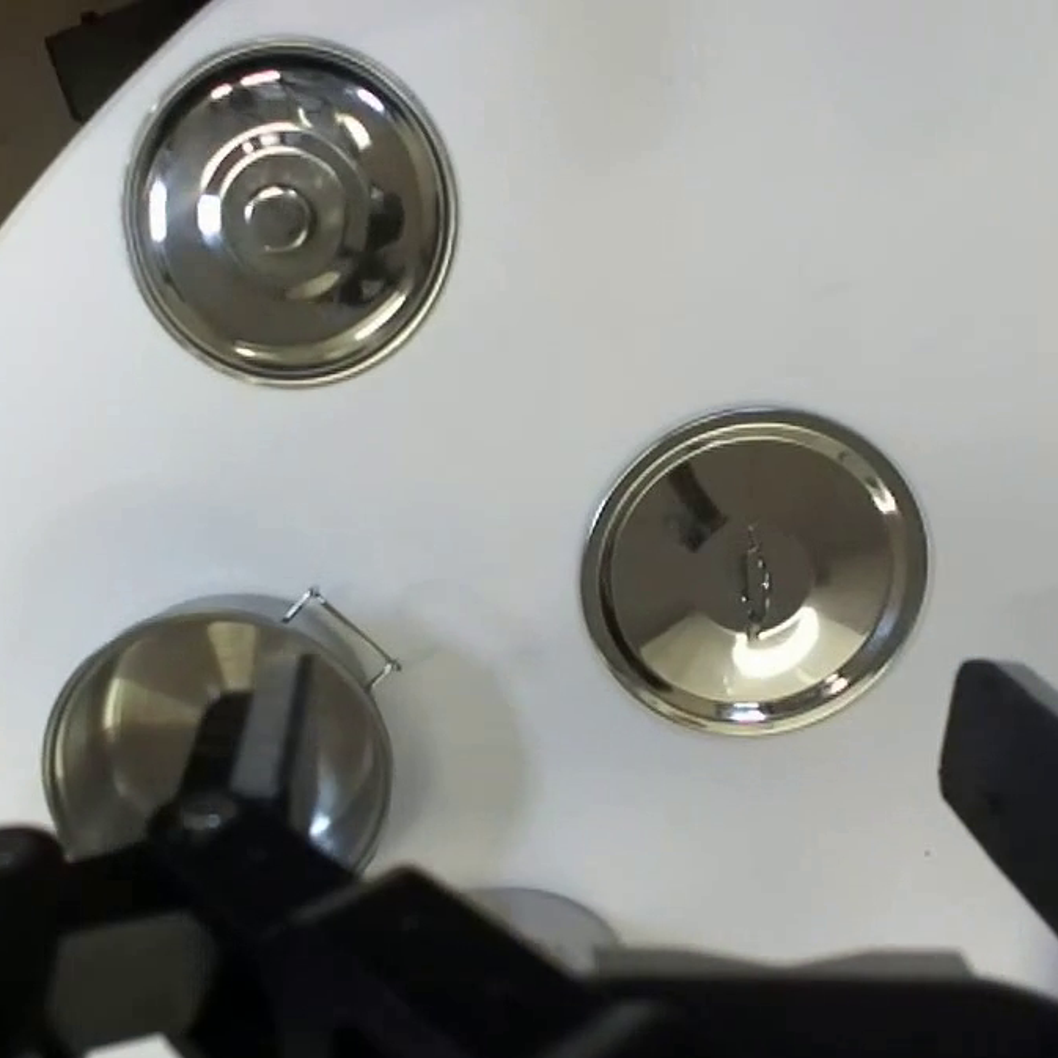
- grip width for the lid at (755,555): 3.9 inches
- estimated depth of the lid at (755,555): 13.5 inches
